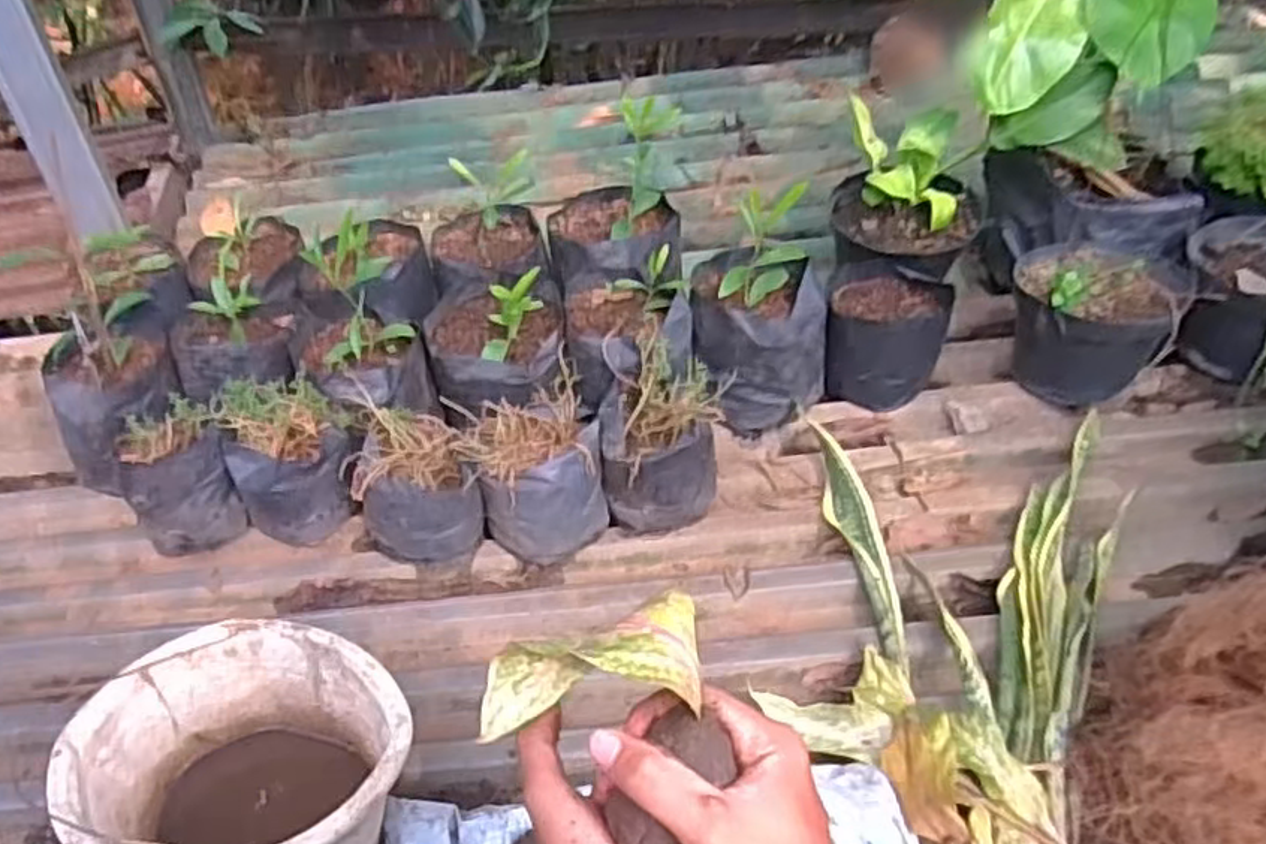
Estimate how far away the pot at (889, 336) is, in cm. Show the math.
Edge pixels: (885, 263), (885, 412)
Actual span: about 17.1 cm
Span in the image = 412 - 263 = 149 px
Focal length: about 960 px
Depth = focal length * actual span / span in the image = 960 * 17.1 / 149 = 110.2 cm
